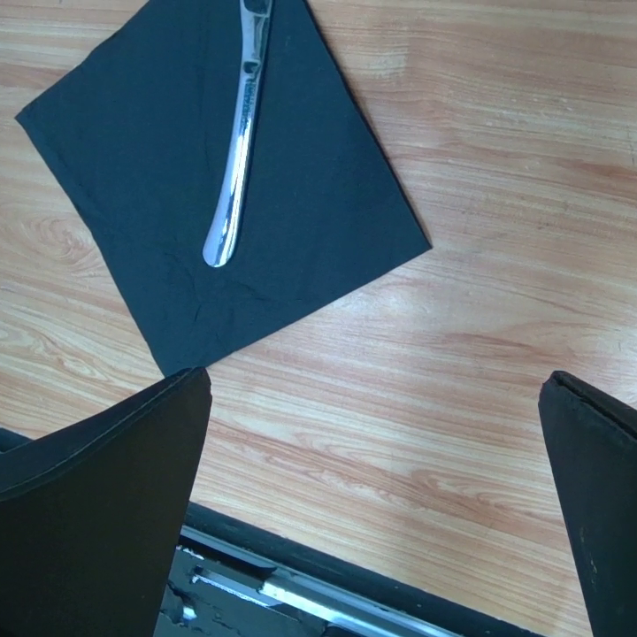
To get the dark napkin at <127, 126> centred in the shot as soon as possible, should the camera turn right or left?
left
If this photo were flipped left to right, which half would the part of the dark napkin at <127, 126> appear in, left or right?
right
